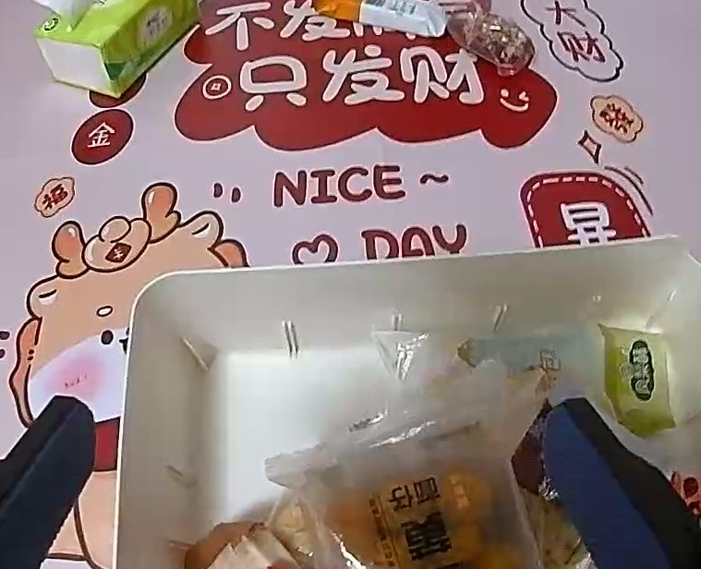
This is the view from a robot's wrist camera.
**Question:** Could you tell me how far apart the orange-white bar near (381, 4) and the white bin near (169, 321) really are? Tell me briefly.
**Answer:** About 373 mm apart.

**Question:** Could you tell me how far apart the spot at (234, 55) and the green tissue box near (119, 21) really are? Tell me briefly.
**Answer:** About 112 mm apart.

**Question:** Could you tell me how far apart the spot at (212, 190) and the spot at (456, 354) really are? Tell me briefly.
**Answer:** About 220 mm apart.

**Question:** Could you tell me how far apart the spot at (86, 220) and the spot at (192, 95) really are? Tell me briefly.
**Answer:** About 146 mm apart.

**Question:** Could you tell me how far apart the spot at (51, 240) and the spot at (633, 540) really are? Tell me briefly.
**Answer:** About 411 mm apart.

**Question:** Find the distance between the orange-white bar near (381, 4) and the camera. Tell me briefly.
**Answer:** Approximately 489 mm.

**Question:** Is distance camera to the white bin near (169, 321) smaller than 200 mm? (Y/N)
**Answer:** N

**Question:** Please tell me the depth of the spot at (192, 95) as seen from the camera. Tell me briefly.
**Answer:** 453 mm, roughly.

